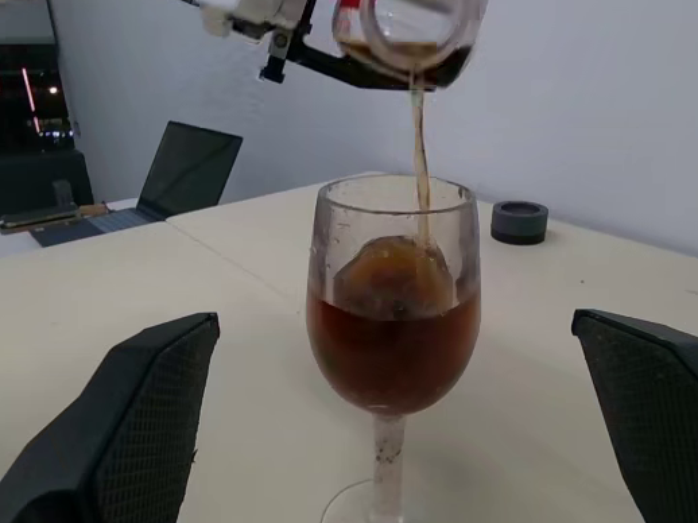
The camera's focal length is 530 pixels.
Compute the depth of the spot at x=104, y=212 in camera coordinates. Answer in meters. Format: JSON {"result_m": 1.010}
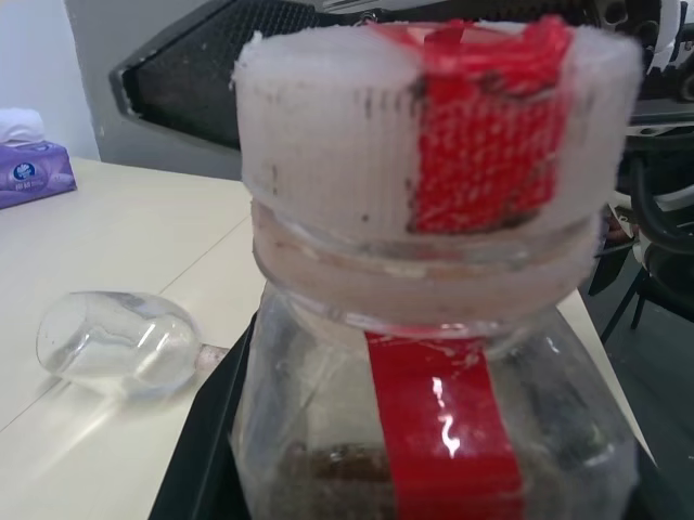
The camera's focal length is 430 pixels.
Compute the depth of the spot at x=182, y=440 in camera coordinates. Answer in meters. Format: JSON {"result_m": 0.063}
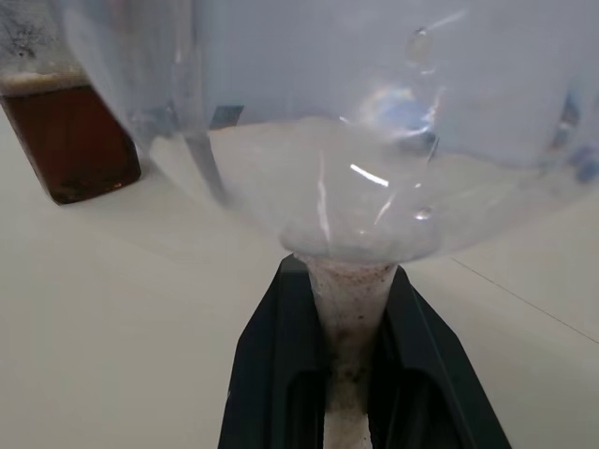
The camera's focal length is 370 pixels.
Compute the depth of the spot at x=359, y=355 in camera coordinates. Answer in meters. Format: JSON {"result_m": 0.067}
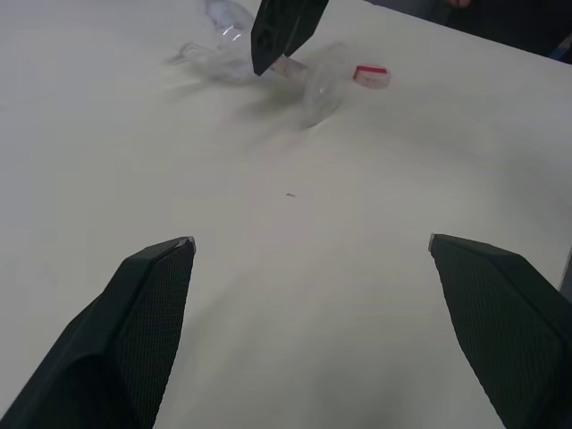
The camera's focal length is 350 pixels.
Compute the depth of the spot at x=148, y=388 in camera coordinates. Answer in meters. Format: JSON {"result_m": 0.068}
